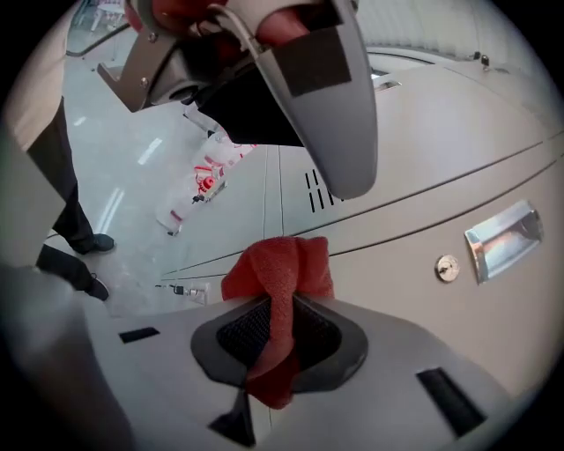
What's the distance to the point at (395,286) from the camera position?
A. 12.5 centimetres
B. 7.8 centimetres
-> B.
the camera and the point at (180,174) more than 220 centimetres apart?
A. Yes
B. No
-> B.
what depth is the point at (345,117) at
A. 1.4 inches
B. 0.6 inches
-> A.
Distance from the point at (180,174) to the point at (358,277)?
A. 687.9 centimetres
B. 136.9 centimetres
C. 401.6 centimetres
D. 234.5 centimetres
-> B.
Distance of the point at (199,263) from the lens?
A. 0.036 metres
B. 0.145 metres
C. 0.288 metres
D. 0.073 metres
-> C.
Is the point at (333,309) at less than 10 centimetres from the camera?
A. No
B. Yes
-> B.
